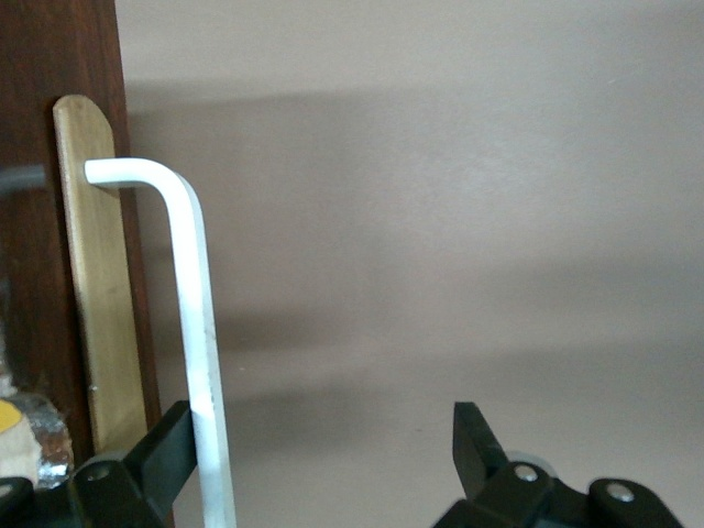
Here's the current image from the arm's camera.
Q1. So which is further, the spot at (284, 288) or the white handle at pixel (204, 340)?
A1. The spot at (284, 288)

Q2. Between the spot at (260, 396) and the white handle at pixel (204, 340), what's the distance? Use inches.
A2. About 6 inches

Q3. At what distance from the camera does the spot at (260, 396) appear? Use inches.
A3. About 11 inches

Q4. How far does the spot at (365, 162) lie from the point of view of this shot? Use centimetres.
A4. About 27 centimetres

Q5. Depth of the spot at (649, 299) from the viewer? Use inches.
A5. About 11 inches

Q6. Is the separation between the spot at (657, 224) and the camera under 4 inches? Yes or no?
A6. No

